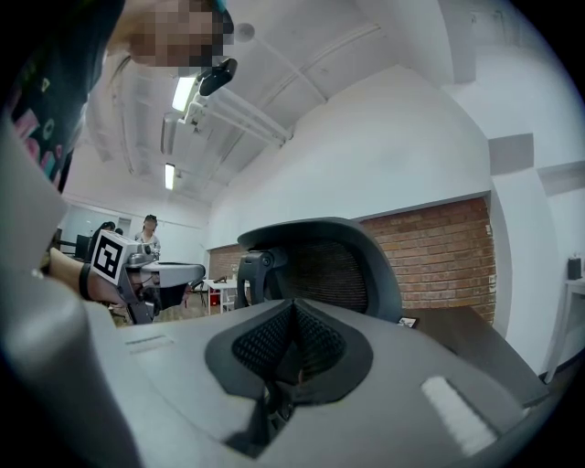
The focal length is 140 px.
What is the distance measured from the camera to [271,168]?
201.0cm

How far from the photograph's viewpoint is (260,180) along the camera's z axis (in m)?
2.15

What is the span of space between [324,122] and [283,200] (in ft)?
3.66

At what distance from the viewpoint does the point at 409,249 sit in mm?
786

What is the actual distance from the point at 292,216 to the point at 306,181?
1.371 ft

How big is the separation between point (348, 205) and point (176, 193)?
484.9 cm

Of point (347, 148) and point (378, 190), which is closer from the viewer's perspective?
point (378, 190)

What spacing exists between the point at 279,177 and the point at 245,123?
3.007ft

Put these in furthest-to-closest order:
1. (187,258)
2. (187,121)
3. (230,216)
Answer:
(187,258), (230,216), (187,121)

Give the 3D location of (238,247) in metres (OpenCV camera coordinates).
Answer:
(-1.124, 0.297, 2.634)

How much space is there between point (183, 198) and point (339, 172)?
15.245ft

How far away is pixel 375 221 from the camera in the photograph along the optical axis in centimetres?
98.0

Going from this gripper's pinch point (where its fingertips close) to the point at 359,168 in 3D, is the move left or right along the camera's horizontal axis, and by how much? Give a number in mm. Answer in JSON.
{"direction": "right", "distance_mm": 566}

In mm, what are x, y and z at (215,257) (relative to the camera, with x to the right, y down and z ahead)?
(-2253, 711, 3586)

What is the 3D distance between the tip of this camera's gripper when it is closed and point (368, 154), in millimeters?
1313

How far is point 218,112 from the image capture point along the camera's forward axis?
1257 millimetres

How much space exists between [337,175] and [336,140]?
0.43 meters

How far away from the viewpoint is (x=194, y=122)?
1.48 meters

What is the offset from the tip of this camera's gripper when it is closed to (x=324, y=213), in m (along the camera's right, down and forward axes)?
(0.288, -0.227, 1.132)

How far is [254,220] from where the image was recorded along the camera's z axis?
2.09 meters

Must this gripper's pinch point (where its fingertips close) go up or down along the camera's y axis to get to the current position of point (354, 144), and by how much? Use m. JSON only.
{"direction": "up", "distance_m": 0.875}

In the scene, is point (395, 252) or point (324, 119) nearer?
point (395, 252)

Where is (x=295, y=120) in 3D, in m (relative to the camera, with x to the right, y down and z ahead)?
(0.021, -1.707, 1.754)

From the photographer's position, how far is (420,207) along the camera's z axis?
2.385ft

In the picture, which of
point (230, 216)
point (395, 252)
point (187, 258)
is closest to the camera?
point (395, 252)

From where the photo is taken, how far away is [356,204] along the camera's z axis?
104.6cm

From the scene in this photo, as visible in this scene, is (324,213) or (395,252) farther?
(324,213)
